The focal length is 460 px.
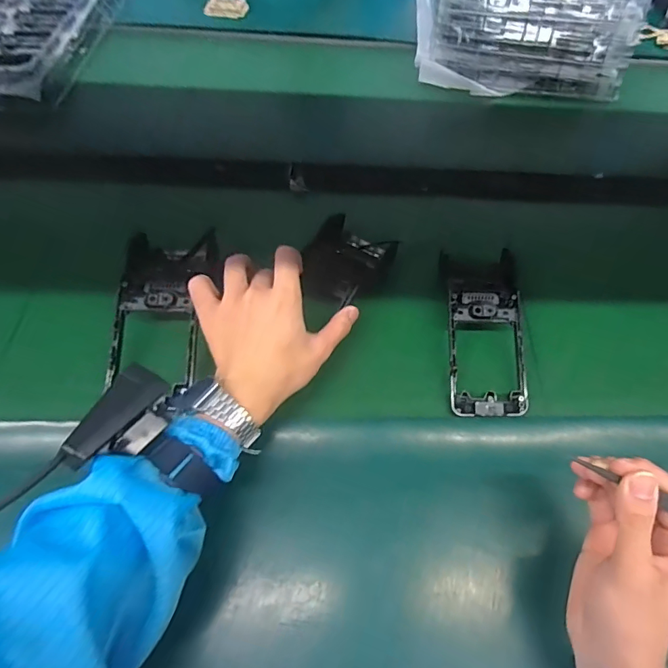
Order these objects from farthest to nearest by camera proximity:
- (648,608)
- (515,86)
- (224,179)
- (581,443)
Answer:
(515,86) → (224,179) → (581,443) → (648,608)

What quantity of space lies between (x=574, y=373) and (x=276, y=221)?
37.8cm

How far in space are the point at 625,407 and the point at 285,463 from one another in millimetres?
316

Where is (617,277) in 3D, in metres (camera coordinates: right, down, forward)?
(0.327, -0.065, 0.480)

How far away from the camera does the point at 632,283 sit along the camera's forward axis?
482 mm

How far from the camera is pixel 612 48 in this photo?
0.620 m

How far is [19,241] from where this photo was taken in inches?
28.36

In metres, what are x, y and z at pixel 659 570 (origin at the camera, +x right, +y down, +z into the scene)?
(0.194, 0.140, 0.244)

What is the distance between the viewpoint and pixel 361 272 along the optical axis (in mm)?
473

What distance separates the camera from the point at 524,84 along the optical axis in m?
0.667

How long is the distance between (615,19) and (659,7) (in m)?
0.338

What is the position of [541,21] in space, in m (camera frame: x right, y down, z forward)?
(0.295, -0.440, 0.605)

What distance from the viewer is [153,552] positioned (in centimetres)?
28.3

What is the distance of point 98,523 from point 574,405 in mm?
379

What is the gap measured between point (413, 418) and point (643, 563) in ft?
0.668

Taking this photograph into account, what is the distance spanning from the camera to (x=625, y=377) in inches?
16.09

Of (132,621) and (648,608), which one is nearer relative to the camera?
(648,608)

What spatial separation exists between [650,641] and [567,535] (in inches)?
4.30

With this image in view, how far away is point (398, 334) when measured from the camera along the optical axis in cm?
45.9

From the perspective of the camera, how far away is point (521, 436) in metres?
0.383

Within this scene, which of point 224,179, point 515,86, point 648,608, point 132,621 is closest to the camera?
point 648,608

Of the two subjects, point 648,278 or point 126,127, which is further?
point 126,127

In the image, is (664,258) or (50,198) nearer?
(664,258)
